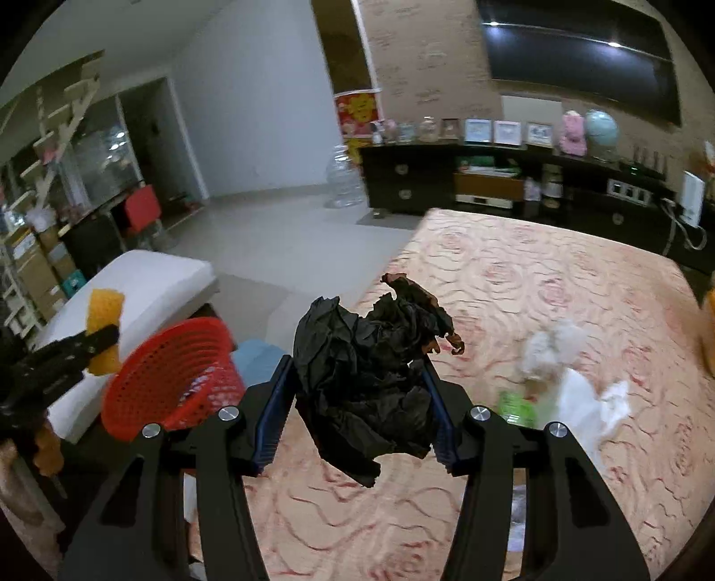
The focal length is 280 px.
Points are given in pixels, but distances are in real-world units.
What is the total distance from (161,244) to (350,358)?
3.011 m

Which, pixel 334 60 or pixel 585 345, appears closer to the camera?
pixel 585 345

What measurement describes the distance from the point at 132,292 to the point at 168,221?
3.537 metres

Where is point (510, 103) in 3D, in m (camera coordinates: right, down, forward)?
(0.866, -1.072, 1.076)

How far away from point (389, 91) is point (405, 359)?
6.177 feet

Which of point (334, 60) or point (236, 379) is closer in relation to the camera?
point (236, 379)

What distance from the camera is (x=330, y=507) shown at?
18.5 centimetres

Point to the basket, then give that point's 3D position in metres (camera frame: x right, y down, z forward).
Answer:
[174, 376], at (-0.281, 0.126, 0.351)

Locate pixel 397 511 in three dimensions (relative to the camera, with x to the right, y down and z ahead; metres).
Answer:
(0.035, 0.178, 0.174)

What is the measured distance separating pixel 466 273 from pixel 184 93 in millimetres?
3802

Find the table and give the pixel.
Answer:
[536,277]

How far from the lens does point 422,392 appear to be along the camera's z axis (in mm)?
89

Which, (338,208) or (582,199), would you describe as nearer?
(582,199)

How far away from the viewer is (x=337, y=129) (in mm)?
1798

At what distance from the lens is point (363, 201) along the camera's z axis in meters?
1.885

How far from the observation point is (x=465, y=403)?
80mm

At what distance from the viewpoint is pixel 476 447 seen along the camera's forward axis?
0.062 m

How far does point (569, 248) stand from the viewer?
40.1cm

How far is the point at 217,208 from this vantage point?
2885 mm
